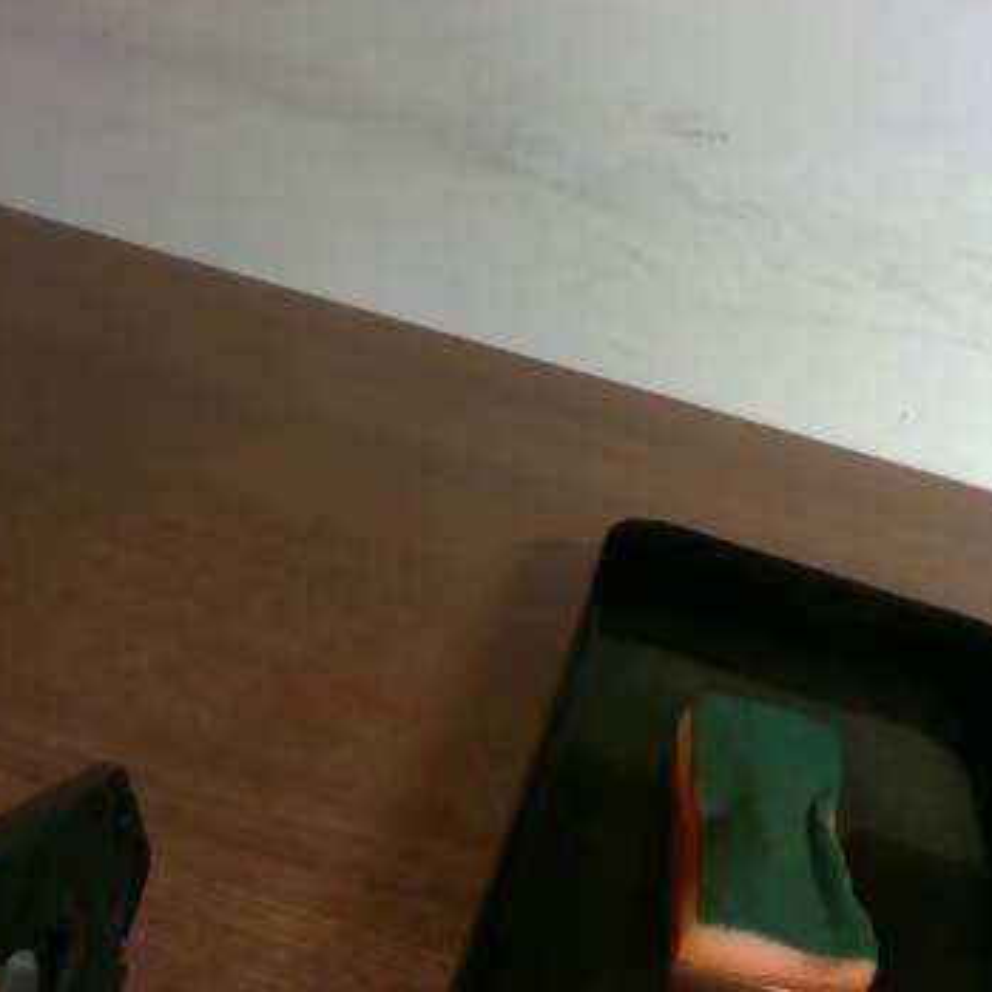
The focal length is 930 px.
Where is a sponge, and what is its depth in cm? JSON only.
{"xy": [768, 922], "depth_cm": 25.8}
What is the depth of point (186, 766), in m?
0.287
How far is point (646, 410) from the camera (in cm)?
60.5
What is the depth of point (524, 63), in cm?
55.3
